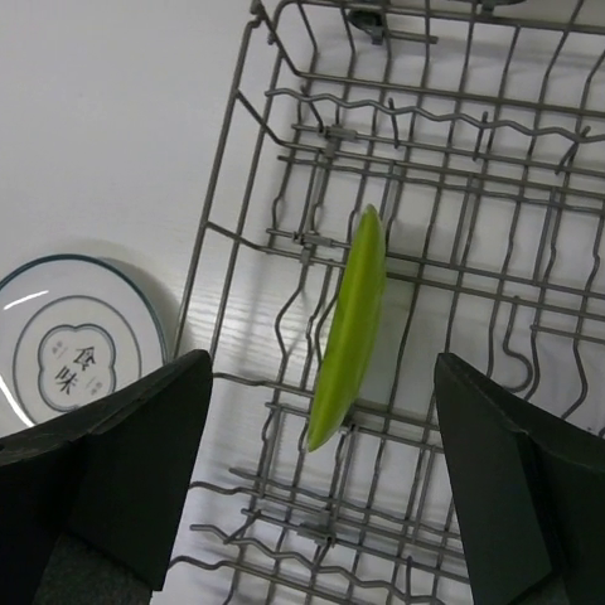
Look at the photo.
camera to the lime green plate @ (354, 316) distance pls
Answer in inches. 9.5
